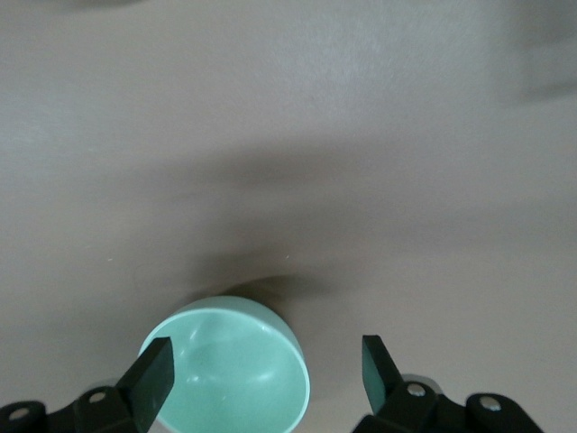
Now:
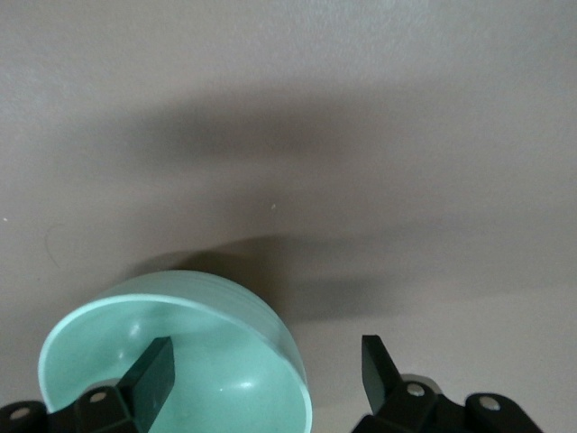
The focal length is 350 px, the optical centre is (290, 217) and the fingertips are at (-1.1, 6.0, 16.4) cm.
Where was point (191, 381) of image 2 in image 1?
[223, 377]
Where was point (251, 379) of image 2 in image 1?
[268, 371]
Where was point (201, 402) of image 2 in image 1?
[229, 394]
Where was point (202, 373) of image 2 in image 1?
[232, 369]
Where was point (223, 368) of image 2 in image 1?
[246, 366]
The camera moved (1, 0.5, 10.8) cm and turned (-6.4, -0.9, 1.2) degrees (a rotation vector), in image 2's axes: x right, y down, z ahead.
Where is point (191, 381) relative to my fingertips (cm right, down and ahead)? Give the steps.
In image 1: (223, 377)
Lens distortion: small
With the camera's turn undone = (223, 377) rotated by (6.4, 0.9, -1.2) degrees = (234, 333)
Disparity in y = 333 - 381 = -48 px
Pixels from centre = 333 - 217 = 116 px
Depth = (focal length * move down - pixels from centre * move ahead) / disparity = (350 * 0.5 - 116 * 10.8) / (-48) = (175 - 1252.8) / (-48) = -1077.8 / (-48) = 22.5 cm
Right of the camera = (x - centre x) * depth / focal length = (191 - 290) * 22.5 / 350 = -6.4 cm
Down from the camera = (y - centre y) * depth / focal length = (381 - 217) * 22.5 / 350 = 10.5 cm
From the fingertips = (right, down, depth) - fingertips = (-6.4, 10.5, 22.5) - (-1.1, 6.0, 16.4) = (-5.3, 4.5, 6.1) cm
Between the fingers? no
